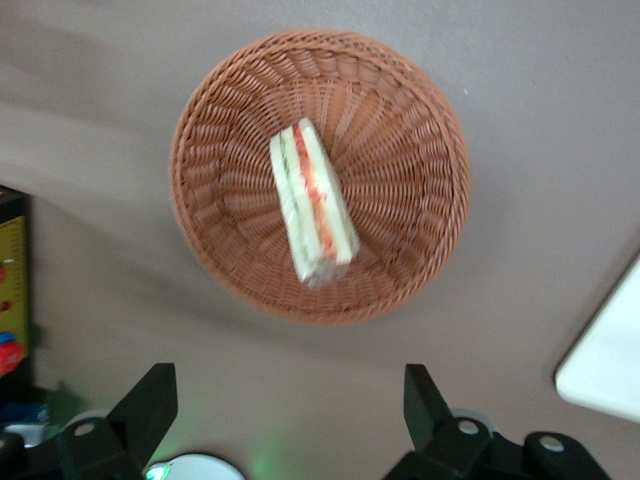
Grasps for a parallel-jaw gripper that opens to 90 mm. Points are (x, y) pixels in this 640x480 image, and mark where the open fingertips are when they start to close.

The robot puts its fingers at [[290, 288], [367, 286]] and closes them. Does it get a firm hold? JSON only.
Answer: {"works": false, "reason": "misses"}

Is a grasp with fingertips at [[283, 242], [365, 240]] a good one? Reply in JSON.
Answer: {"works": true}

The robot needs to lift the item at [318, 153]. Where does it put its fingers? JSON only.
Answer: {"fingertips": [[289, 254], [351, 218]]}

